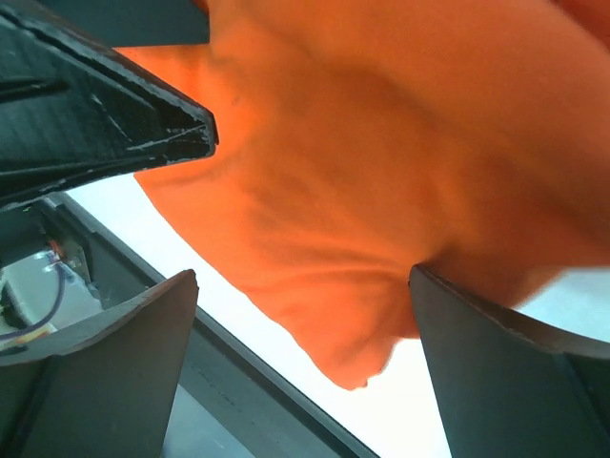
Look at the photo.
Operator: What's the depth of the surface at (x=102, y=254) in this frame?
Robot: About 401 millimeters.
Operator: The surface at (x=224, y=426) is further than the surface at (x=350, y=34) by how much?
Robot: Around 288 millimeters deeper.
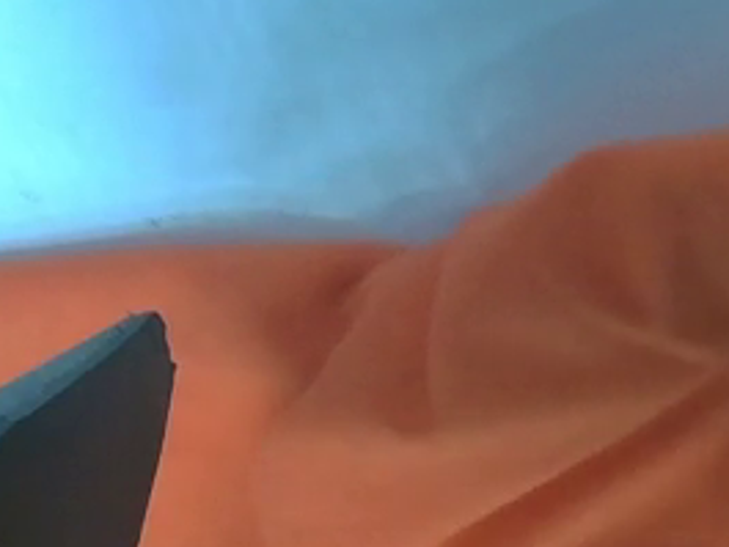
Operator: What's the depth of the surface at (x=331, y=380) in this frame?
Robot: About 170 millimeters.
Operator: The surface at (x=273, y=240) is further than the surface at (x=675, y=243) by how much?
Robot: Around 42 millimeters deeper.
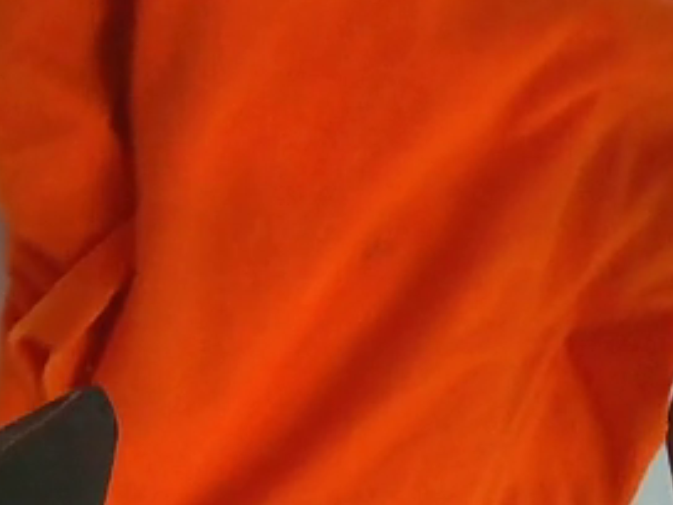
Operator: What's the depth of the surface at (x=528, y=209) in this frame?
Robot: About 260 millimeters.
